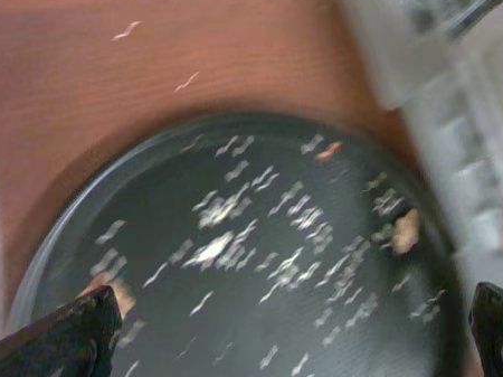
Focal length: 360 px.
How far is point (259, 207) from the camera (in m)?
0.32
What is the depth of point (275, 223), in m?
0.32
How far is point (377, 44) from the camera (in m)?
0.35
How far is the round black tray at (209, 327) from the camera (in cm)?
29.9
